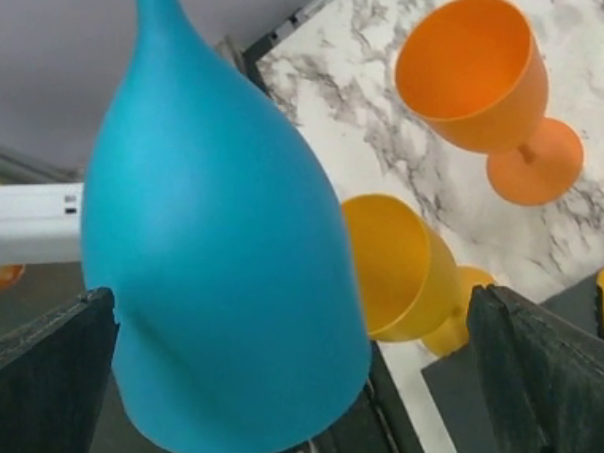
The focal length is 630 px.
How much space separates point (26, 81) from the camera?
71.0 cm

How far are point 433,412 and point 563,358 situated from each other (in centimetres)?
40.2

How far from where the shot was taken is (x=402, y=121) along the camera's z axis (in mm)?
572

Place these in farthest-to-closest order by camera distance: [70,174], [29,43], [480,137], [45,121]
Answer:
1. [70,174]
2. [45,121]
3. [29,43]
4. [480,137]

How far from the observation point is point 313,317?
0.540 feet

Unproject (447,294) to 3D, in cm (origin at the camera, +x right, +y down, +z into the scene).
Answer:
(8.5, 4.0, 36.4)

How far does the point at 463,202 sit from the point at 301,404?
0.372 m

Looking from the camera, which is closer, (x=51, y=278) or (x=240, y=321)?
(x=240, y=321)

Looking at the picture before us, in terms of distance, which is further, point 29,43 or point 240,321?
point 29,43

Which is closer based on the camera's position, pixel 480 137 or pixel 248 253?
pixel 248 253

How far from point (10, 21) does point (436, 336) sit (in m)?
0.528

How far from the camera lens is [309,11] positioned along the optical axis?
0.704m

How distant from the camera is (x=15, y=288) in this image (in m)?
0.830

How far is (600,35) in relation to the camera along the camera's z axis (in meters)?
0.488

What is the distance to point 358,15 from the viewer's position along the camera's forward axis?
64.2cm

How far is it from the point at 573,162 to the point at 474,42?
0.139 meters

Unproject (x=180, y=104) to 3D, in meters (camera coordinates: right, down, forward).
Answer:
(-0.029, -0.029, 0.147)

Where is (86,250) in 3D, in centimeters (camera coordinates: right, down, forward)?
(-5.6, 0.6, 16.3)

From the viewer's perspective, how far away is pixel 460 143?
38.7 cm

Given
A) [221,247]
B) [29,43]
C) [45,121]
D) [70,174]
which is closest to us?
[221,247]

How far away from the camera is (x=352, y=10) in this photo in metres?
0.650

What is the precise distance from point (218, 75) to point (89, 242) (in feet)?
0.176

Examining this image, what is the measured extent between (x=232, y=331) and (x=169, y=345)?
0.017 m
